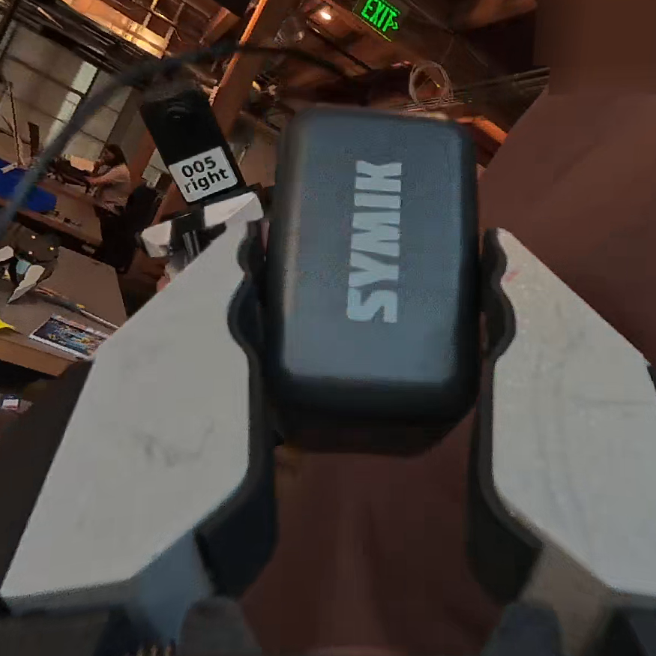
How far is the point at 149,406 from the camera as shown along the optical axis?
88mm

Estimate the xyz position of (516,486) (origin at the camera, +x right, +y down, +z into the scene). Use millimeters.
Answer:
(23, 19, 73)

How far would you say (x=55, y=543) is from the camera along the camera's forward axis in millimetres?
71

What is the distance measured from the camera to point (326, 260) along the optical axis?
12.0cm

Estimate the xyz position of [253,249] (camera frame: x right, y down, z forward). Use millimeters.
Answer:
(-15, -17, 125)

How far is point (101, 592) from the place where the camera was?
0.07 metres

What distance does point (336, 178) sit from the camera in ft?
0.41

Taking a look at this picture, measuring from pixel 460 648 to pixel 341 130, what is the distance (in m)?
0.26

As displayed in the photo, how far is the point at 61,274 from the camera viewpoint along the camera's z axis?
1624 millimetres

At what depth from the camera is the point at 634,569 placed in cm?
6.4

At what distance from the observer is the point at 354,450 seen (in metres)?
0.13

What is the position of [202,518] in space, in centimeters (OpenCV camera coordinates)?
(-1.4, 2.1, 7.2)

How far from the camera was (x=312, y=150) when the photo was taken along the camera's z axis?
0.12m
